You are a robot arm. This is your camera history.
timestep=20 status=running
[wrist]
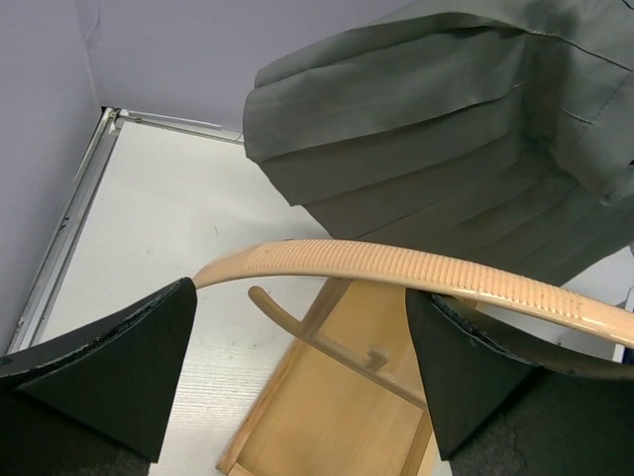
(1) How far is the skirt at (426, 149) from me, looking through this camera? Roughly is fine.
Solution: 374 mm
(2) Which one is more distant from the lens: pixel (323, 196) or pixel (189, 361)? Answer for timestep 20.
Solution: pixel (189, 361)
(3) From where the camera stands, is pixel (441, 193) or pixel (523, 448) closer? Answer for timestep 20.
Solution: pixel (523, 448)
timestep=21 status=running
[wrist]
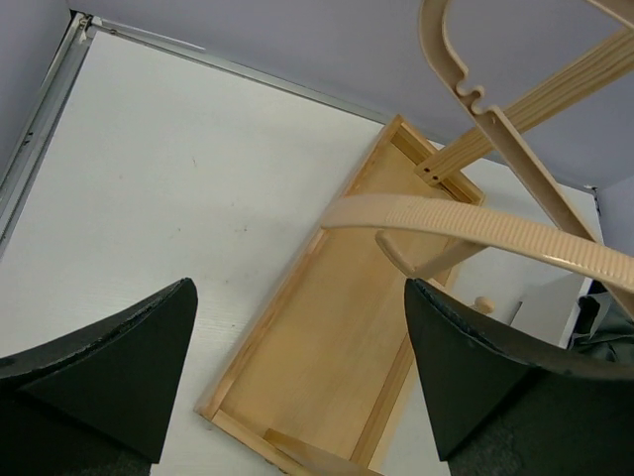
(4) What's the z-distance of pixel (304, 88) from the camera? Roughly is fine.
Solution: 728 mm
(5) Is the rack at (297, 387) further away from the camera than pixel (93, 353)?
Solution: yes
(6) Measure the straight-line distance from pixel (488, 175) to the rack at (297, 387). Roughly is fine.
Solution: 594 mm
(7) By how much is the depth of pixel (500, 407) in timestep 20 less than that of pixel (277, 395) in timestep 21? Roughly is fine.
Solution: 449 mm
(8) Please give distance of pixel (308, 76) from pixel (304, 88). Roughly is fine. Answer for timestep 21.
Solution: 22 mm
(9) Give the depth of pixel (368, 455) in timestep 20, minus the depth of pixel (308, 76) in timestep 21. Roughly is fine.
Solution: -196 mm
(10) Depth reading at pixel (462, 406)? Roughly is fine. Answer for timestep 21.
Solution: 93 mm
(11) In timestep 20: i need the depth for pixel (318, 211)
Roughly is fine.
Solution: 494 mm
